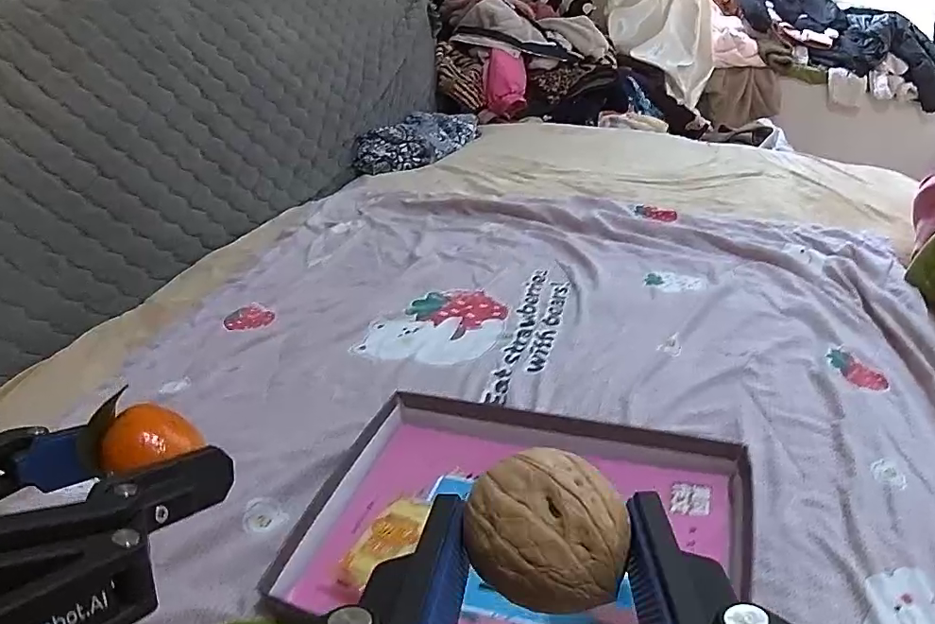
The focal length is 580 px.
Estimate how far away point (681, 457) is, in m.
0.452
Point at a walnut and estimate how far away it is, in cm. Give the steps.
Location: (547, 525)
Opposite edges: (463, 521), (629, 539)
Size in pixels = sqrt((629 - 463)**2 + (539 - 521)**2) = 167 px
True size ~ 3.0 cm
Distance = focal length * true size / size in pixels = 580 * 3.0 / 167 = 10.4 cm
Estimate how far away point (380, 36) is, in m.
1.336
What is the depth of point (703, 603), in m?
0.078
